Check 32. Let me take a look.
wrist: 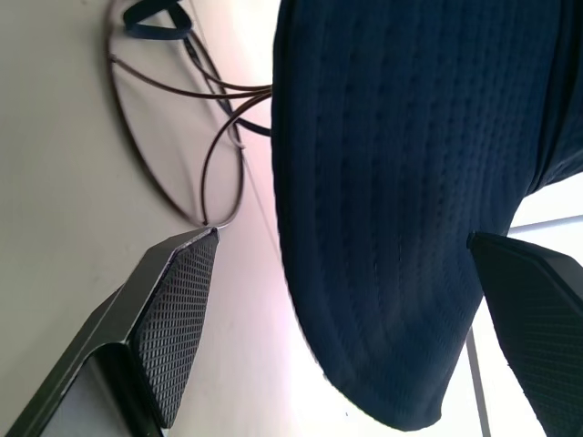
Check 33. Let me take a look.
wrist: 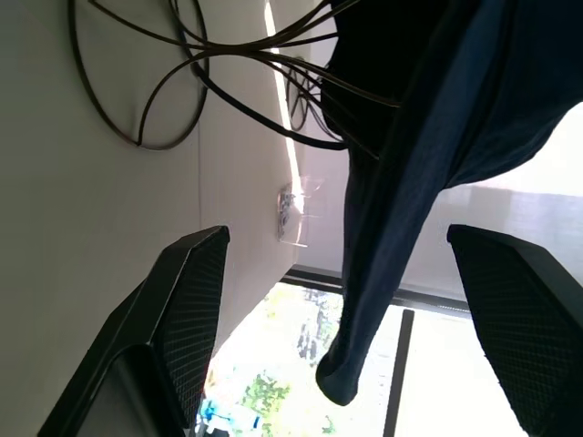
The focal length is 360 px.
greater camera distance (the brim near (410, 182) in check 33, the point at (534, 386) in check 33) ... brim near (410, 182) in check 33
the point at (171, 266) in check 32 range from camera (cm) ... 7.1
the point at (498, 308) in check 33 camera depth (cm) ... 7.8
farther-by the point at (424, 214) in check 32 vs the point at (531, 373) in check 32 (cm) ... 3.9
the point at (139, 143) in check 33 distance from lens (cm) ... 28.0
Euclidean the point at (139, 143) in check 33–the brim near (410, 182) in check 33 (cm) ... 24.4
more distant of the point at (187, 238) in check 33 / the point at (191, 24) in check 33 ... point at (191, 24) in check 33
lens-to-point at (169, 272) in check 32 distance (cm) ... 7.0
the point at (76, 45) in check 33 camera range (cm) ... 22.1
